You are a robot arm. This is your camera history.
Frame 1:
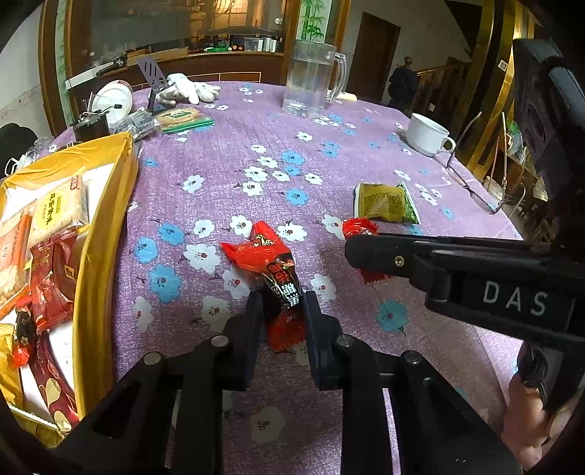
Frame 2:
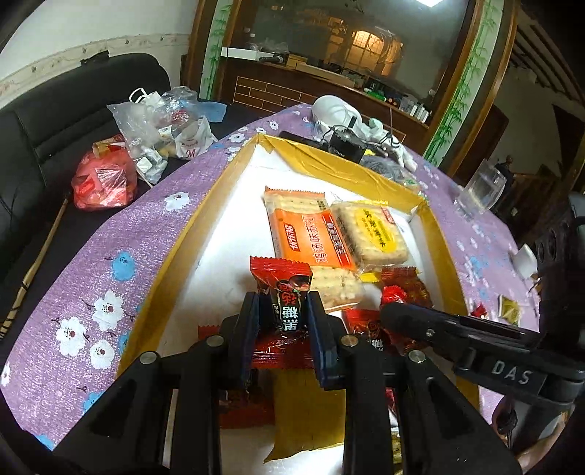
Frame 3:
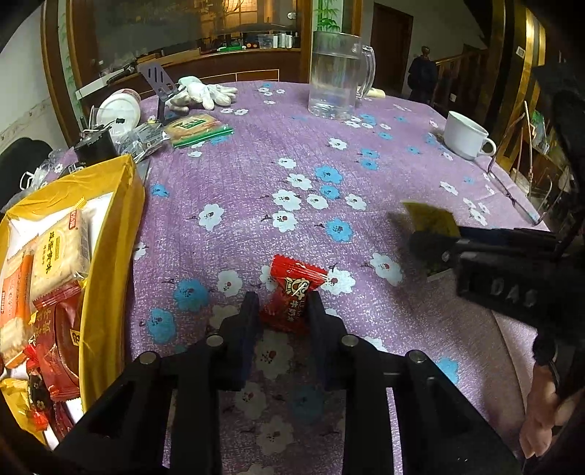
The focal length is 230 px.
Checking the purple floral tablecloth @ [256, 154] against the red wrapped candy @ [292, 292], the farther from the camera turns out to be the purple floral tablecloth.
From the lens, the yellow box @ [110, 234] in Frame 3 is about 11 centimetres away.
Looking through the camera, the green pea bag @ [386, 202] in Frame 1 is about 19 centimetres away.
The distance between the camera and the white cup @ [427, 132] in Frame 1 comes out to 32 centimetres.
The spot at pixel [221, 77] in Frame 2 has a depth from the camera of 105 centimetres.
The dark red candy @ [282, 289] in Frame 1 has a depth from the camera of 12 centimetres.
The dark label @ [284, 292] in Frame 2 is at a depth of 11 centimetres.
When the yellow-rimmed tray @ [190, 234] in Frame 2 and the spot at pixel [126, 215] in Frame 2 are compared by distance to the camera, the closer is the yellow-rimmed tray @ [190, 234] in Frame 2.
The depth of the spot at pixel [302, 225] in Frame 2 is 18 centimetres.
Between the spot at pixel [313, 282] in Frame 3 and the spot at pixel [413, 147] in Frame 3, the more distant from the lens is the spot at pixel [413, 147] in Frame 3.
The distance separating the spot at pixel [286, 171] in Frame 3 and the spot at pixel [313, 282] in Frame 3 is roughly 13 centimetres.
